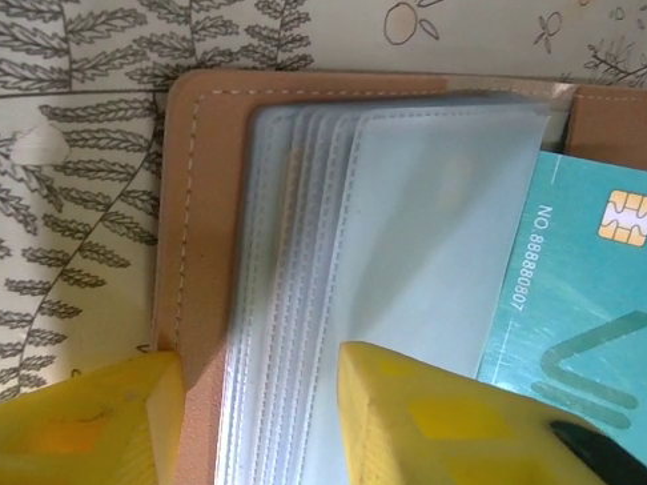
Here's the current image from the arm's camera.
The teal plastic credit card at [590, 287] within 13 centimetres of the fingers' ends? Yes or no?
yes

